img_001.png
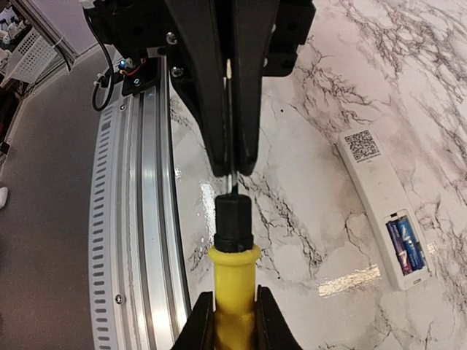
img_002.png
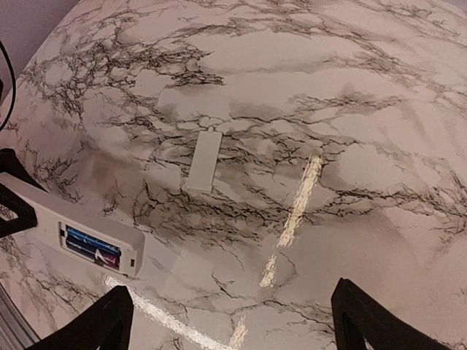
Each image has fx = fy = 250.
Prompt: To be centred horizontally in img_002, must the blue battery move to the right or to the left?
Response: Right.

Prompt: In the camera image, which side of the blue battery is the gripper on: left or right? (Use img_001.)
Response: Left.

